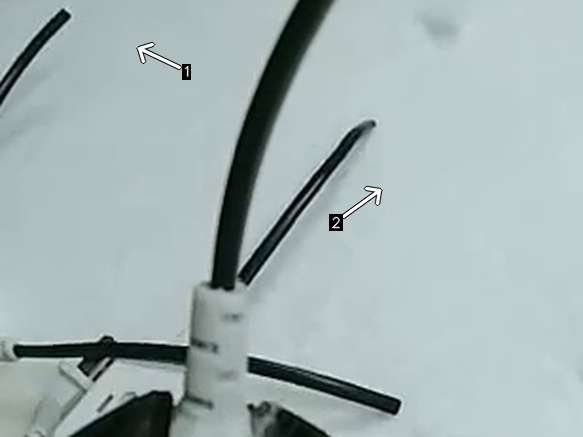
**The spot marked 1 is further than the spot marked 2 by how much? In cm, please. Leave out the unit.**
7.3

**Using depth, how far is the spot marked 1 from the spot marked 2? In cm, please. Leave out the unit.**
14.1

